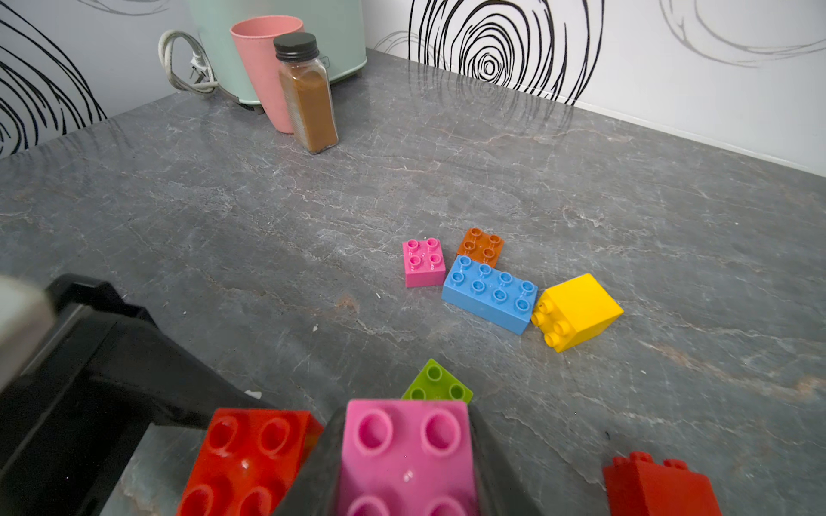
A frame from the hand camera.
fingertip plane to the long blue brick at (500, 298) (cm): 11
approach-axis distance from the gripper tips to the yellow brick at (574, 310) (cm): 9
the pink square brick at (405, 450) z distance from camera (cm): 7
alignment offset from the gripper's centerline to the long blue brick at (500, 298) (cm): right 7, then down 3
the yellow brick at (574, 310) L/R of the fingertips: right
